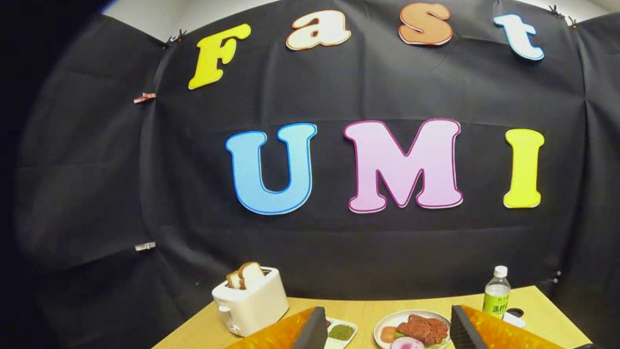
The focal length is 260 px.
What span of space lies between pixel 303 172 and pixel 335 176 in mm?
103

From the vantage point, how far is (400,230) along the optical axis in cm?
73.8

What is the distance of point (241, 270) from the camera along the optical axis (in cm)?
67.7

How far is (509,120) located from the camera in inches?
25.58

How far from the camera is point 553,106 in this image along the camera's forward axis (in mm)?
596

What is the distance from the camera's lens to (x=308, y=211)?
82.3 centimetres

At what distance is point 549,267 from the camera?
1.909 feet

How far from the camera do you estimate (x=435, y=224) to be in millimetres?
708

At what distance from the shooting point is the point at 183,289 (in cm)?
99.1

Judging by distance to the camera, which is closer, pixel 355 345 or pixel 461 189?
pixel 355 345

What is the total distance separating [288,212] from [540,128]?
0.943 m

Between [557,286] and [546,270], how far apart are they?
161 millimetres

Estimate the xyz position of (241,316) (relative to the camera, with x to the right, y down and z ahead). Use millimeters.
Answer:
(-210, 397, 557)

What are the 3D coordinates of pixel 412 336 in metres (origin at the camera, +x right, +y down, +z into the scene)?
(0.214, 0.434, 0.453)

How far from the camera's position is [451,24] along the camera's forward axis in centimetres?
71.6

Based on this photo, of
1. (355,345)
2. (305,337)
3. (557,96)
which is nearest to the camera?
(305,337)

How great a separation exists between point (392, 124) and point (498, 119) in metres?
0.363

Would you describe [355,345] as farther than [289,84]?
No

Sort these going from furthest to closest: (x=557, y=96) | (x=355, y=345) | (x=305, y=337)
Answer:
1. (x=557, y=96)
2. (x=355, y=345)
3. (x=305, y=337)

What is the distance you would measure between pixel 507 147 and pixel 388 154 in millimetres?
404

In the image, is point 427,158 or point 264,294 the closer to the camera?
point 264,294

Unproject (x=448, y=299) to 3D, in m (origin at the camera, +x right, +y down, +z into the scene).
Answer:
(0.421, 0.459, 0.635)

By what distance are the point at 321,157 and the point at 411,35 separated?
23.72 inches
